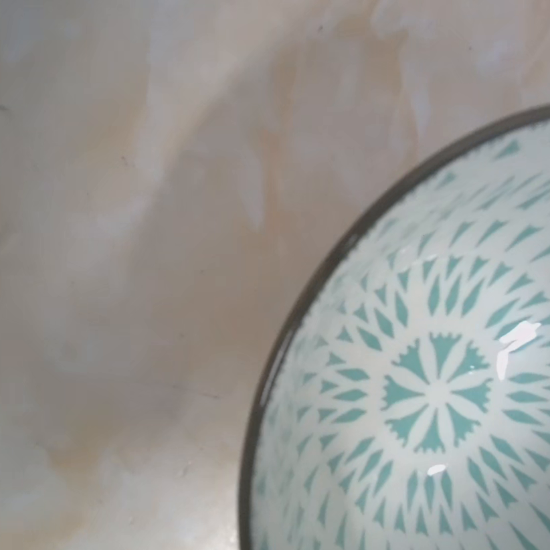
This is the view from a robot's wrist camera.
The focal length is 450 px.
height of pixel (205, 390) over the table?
0.0 inches.
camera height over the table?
4.5 inches.
